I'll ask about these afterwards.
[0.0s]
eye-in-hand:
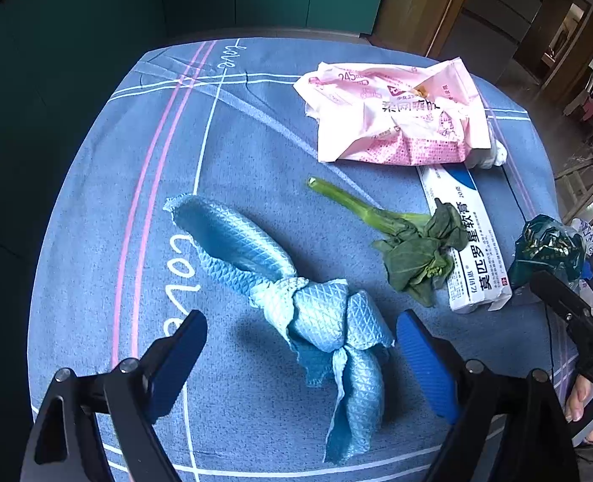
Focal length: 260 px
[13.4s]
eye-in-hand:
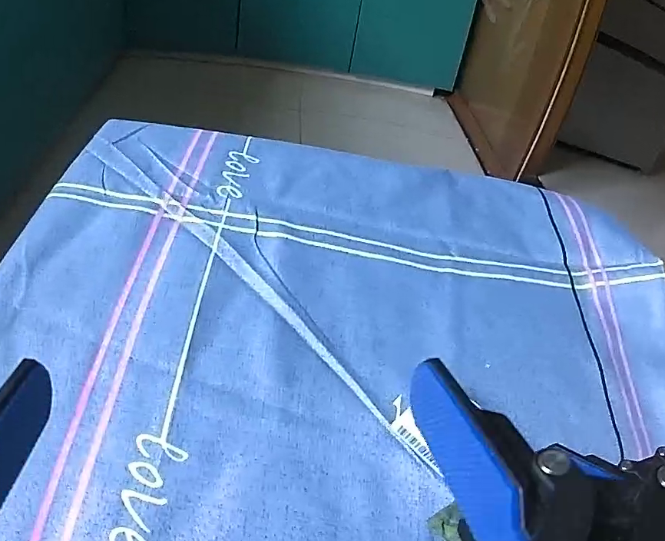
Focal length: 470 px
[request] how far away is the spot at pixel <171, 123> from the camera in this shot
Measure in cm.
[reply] 127.4 cm
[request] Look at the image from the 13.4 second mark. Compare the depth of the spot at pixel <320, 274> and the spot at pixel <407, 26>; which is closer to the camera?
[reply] the spot at pixel <320, 274>
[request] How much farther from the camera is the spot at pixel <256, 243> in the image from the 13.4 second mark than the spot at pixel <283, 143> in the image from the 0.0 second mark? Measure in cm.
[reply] 13.4 cm
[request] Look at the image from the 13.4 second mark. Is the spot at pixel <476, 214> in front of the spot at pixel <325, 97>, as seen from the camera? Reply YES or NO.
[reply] YES
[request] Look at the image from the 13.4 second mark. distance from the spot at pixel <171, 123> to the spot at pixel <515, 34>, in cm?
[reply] 111.0 cm
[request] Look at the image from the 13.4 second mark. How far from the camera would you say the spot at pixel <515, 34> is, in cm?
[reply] 127.1 cm
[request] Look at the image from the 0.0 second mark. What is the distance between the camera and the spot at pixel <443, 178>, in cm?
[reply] 15.4 cm
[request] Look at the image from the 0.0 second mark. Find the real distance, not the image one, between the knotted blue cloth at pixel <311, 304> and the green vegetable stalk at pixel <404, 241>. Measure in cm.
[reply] 7.1 cm
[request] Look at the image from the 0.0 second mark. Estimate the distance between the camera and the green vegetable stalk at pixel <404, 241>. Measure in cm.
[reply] 14.3 cm
